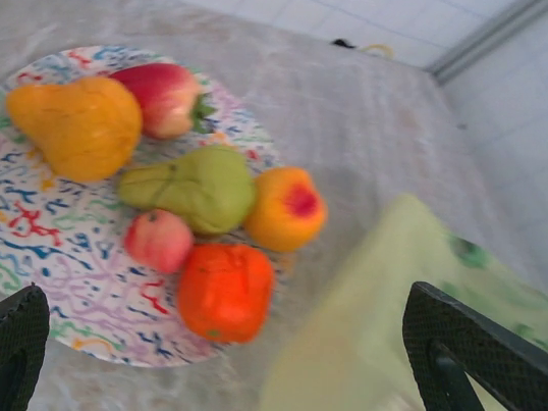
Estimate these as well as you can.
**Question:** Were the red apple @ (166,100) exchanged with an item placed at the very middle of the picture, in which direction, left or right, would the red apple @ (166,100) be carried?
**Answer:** right

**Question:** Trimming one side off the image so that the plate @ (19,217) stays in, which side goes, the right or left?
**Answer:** right

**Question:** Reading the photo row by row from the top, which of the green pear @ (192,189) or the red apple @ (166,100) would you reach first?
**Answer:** the red apple

